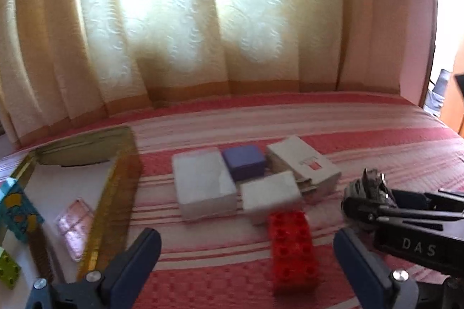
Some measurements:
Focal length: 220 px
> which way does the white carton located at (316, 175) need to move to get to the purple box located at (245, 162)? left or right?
left
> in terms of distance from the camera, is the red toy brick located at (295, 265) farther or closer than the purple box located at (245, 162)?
closer
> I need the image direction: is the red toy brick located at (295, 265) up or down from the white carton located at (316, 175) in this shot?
down
